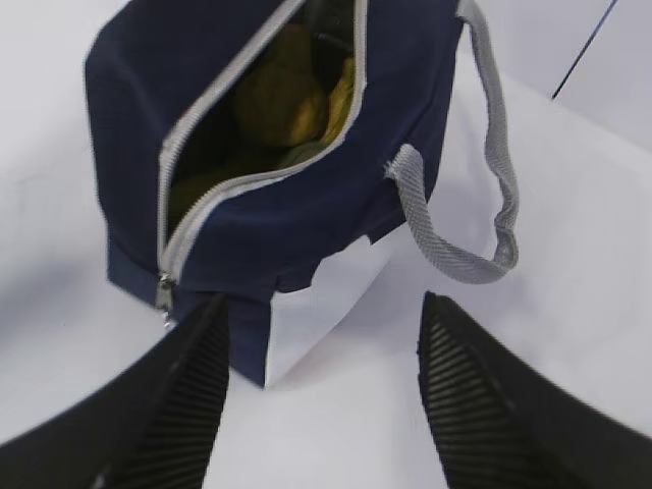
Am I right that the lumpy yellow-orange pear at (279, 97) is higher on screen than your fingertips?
yes
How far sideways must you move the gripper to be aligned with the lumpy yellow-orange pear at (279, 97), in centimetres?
left by 2.7
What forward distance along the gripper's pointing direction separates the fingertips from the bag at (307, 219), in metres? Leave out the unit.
0.080
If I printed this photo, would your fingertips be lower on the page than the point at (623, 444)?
no
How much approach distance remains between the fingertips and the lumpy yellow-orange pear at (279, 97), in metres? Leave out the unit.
0.283
